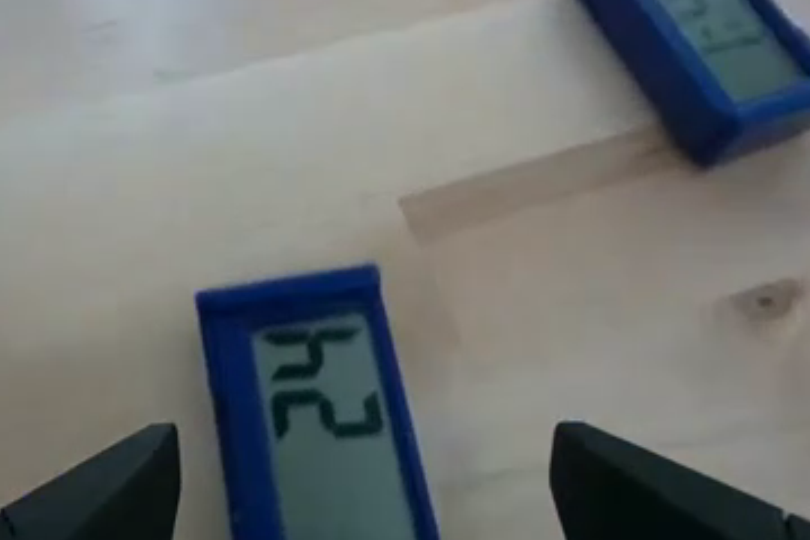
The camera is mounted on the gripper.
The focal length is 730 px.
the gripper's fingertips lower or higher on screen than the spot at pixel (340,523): higher
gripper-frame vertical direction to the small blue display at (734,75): up
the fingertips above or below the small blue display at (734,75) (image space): below
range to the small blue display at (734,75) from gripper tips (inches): 4.8
